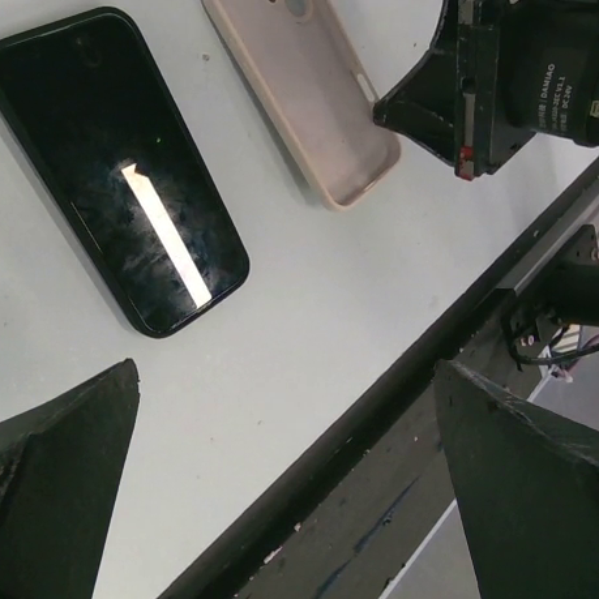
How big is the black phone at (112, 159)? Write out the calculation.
Physical size ≈ 14.9 cm
Endpoints: (46, 26), (192, 318)
Size in pixels = √((192 - 46)² + (318 - 26)²) = 326 px
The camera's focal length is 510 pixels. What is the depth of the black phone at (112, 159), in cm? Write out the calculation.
Distance = focal length × physical size / size in pixels = 510 × 14.9 / 326 = 23.3 cm
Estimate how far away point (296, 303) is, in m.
0.33
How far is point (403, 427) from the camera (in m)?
0.41
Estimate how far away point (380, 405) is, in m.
0.40
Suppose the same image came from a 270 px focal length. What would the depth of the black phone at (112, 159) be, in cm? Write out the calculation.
Distance = focal length × physical size / size in pixels = 270 × 14.9 / 326 = 12.3 cm
